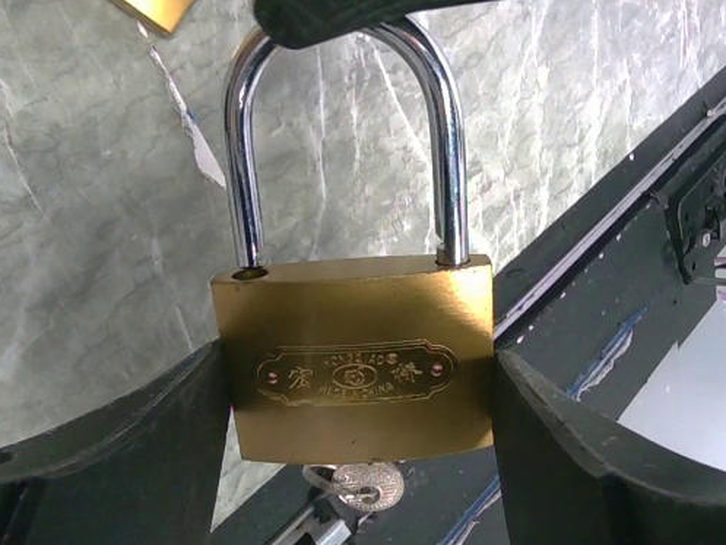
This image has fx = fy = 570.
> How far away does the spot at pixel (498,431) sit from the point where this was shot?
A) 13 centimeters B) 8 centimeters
A
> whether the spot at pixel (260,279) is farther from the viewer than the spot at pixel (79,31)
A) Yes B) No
B
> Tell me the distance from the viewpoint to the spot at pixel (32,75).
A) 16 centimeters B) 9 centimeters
A
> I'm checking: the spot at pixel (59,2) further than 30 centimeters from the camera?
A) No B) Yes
A
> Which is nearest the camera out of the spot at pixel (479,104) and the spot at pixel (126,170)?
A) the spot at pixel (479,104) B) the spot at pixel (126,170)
B
